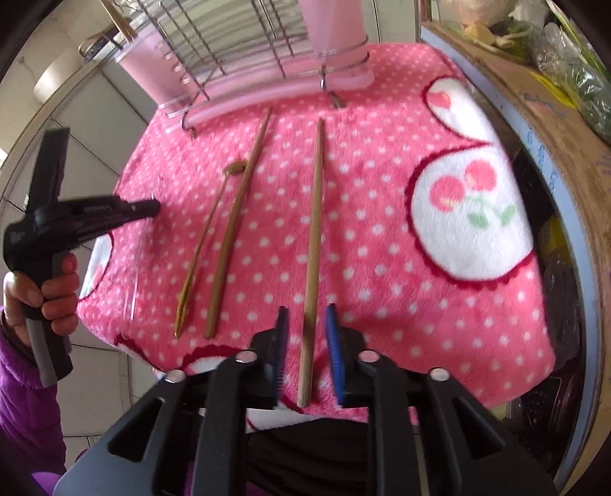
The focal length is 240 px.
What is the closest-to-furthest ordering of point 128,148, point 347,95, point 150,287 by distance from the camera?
point 150,287, point 347,95, point 128,148

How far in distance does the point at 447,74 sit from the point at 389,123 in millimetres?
132

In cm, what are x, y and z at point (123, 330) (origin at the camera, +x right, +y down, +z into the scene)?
(-17.9, 7.7, 16.9)

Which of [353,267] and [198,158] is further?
[198,158]

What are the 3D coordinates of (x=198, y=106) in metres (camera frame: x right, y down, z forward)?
(-0.132, -0.177, 0.225)

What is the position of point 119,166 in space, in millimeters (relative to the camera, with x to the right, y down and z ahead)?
(-847, -384, 763)

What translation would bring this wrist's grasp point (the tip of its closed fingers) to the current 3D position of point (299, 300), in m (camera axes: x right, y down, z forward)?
(-0.006, -0.004, 0.025)

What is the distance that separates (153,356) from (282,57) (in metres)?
0.34

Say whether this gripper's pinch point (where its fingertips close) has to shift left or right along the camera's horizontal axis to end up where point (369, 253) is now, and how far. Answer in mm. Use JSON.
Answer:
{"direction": "right", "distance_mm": 41}

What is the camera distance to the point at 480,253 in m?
0.13

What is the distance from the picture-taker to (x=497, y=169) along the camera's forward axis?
0.451ft

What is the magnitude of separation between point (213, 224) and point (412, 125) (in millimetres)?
206

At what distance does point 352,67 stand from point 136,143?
117.6 centimetres

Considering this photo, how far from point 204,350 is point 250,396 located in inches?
3.90

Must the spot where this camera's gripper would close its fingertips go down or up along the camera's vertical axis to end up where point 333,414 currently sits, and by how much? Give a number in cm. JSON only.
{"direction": "down", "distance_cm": 6.3}

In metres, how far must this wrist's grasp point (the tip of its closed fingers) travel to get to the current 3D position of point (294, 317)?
0.02

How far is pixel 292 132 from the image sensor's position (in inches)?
8.40

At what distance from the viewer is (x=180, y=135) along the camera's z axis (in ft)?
0.90

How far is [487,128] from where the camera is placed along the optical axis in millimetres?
149

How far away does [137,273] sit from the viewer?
0.20 metres

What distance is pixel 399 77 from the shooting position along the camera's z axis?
0.21 m

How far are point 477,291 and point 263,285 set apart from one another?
150mm

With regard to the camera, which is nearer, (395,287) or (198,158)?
(395,287)

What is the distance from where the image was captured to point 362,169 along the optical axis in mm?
177

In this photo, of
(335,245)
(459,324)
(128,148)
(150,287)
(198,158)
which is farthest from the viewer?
(128,148)

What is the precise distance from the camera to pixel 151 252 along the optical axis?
0.21 m

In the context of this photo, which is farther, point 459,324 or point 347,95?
point 347,95
